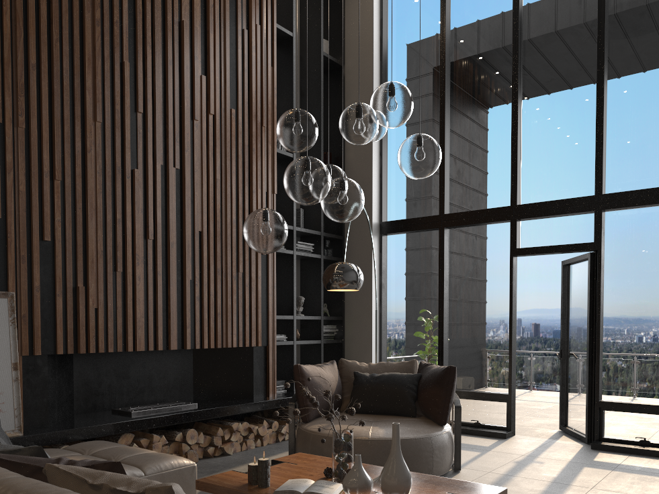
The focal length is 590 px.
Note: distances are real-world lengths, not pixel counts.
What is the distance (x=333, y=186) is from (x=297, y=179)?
0.99ft

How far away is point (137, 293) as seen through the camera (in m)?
4.92

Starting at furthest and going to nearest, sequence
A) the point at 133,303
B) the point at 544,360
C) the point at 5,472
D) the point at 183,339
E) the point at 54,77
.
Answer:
the point at 544,360, the point at 183,339, the point at 133,303, the point at 54,77, the point at 5,472

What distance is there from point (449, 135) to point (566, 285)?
2.21m

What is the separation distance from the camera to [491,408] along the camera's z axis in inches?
253

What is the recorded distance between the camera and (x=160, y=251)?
5.15 metres

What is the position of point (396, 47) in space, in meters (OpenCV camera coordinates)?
(0.83, -2.43, 7.80)

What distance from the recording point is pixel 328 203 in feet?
10.4

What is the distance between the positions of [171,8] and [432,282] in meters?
3.92

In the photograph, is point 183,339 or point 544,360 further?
point 544,360

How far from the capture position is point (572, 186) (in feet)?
20.5

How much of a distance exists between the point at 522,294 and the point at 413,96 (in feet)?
59.0

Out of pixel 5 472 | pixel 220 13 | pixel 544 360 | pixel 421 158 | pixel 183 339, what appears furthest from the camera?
pixel 544 360

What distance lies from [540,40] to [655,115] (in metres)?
1.50

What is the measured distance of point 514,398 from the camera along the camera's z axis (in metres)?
6.29

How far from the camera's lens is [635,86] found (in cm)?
603

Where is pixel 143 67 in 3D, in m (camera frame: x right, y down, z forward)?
(-1.56, -1.48, 5.27)

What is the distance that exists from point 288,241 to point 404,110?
3978 millimetres

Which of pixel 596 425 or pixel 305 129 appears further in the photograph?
pixel 596 425

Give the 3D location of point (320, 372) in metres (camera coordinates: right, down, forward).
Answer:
(-0.08, 1.11, 5.14)

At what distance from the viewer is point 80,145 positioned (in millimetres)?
4702

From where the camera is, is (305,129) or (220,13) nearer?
(305,129)

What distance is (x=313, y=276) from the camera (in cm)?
726
